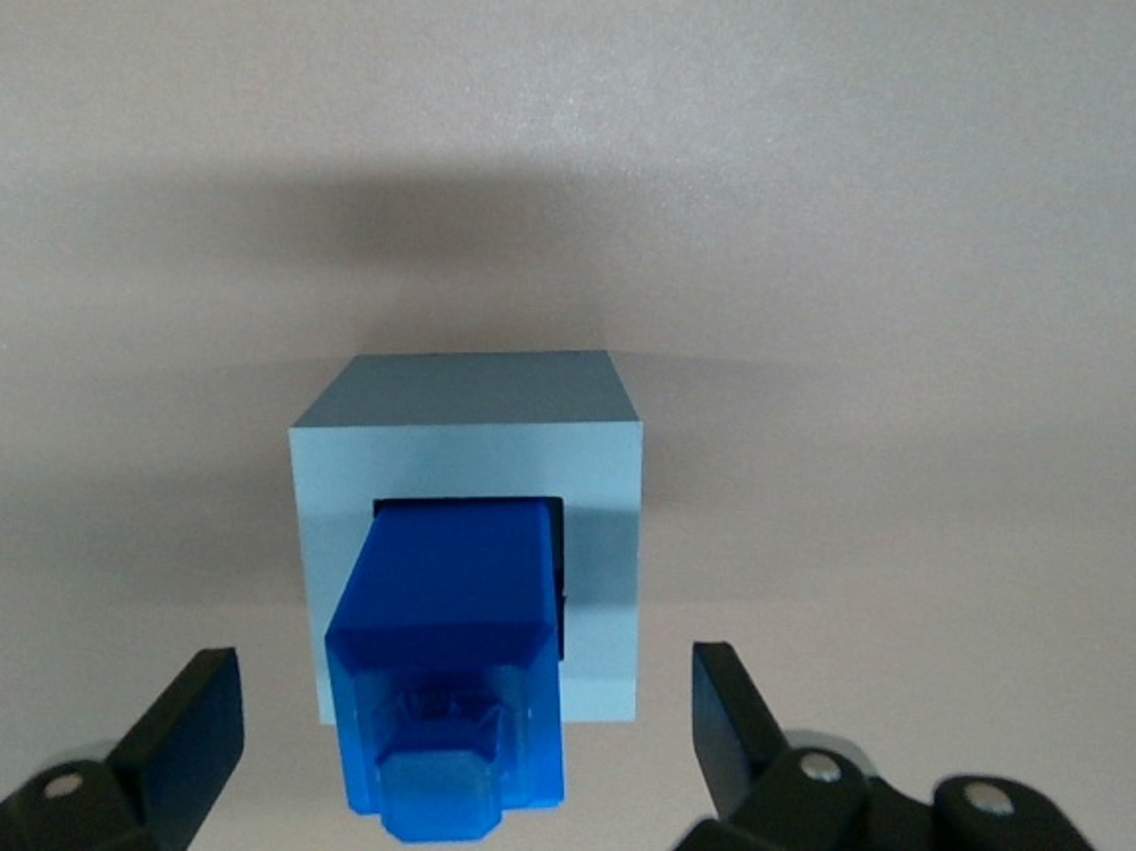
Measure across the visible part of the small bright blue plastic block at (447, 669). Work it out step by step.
Physical span ~ 4.4 cm
Endpoints: (330, 674), (558, 666)
Span in the image = sqrt((558 - 330)**2 + (674 - 666)**2) = 228 px
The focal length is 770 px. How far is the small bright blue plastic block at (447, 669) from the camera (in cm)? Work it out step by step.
Depth = focal length * physical span / span in the image = 770 * 4.4 / 228 = 14.9 cm
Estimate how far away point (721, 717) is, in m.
0.114
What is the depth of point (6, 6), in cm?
24.2
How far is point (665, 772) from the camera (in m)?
0.316
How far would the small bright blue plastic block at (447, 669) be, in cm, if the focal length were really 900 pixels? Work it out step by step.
Depth = focal length * physical span / span in the image = 900 * 4.4 / 228 = 17.4 cm
